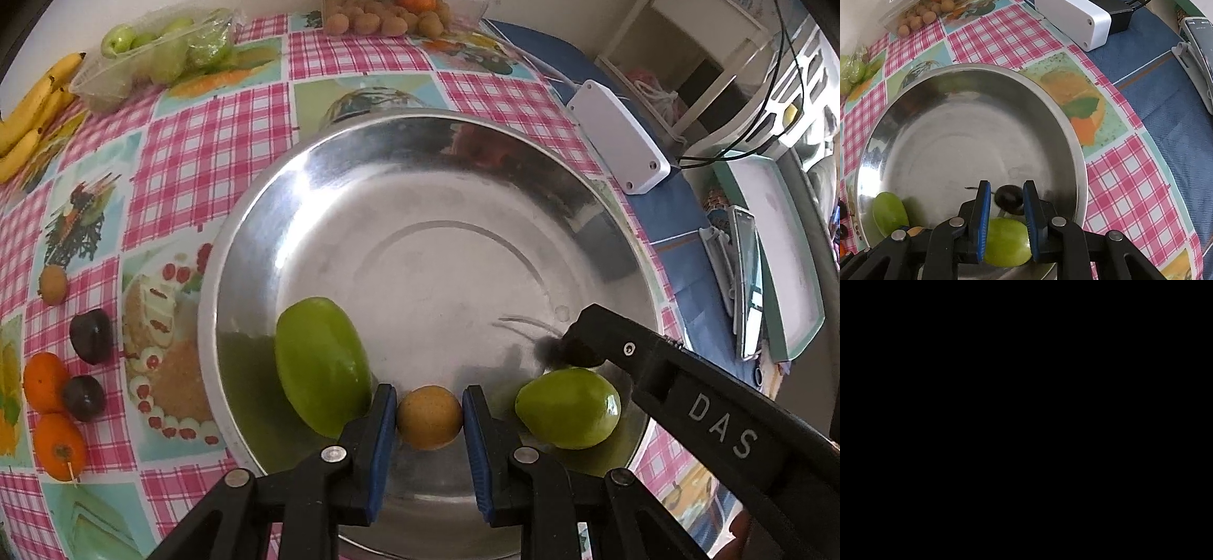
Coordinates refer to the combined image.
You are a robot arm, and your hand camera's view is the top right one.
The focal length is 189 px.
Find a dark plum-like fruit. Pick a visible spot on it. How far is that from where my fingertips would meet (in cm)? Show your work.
Where the fingertips would meet: pixel (1005, 189), depth ≈ 12.9 cm
Dark plum-like fruit: pixel (1009, 196), depth ≈ 13.1 cm
Forward = object depth − fingertip depth = 13.1 − 12.9 = 0.2 cm
Right of the fingertips ≈ 0.3 cm
Down from the fingertips ≈ 0.6 cm
Total distance = √(forward² + right² + down²) = √(0.2² + 0.3² + 0.6²) = 0.7 cm
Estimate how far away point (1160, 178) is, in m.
0.121
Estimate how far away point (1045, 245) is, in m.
0.067
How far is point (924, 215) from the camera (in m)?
0.164
